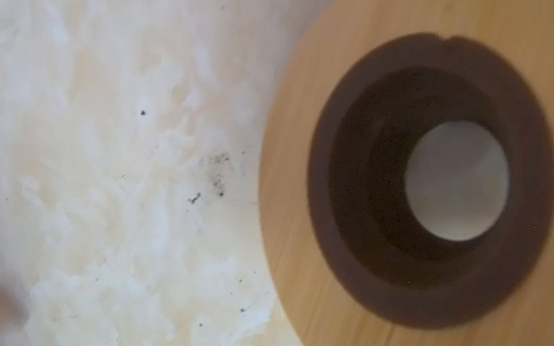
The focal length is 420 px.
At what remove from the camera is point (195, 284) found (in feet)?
0.606

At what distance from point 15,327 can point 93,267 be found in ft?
0.283

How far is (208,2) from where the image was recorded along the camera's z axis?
15.1cm

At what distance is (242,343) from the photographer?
176 millimetres

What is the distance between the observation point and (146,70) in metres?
0.175

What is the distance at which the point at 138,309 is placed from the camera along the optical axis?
0.684ft

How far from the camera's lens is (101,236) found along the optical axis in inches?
8.39

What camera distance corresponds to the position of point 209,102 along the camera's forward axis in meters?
0.160

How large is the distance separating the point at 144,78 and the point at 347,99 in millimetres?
110

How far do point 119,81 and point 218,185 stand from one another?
61 mm

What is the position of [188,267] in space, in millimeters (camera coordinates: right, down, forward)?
(-33, 35, 184)

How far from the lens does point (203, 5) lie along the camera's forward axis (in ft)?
0.500

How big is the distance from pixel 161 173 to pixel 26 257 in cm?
11.5

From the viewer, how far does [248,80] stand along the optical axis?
0.148 meters

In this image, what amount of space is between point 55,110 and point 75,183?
0.032m

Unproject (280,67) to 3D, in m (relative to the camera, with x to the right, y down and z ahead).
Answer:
(0.002, -0.033, 0.139)

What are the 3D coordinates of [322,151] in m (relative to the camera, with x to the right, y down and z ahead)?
(0.011, -0.005, 0.094)

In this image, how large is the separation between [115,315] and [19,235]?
0.074 metres
